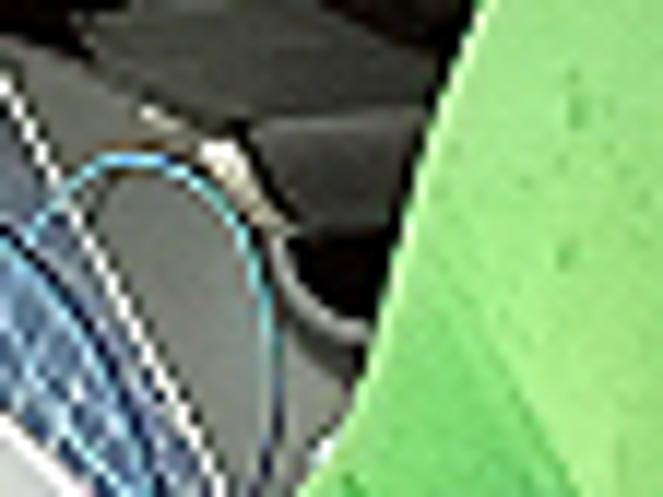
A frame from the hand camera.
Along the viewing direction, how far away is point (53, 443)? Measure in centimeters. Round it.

112 centimeters

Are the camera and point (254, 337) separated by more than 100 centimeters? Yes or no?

no

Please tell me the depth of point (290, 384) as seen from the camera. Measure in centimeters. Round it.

48 centimeters

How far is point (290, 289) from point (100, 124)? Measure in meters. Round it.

0.15 meters

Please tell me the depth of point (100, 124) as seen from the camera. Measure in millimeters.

528 millimeters

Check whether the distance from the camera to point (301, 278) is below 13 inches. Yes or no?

no

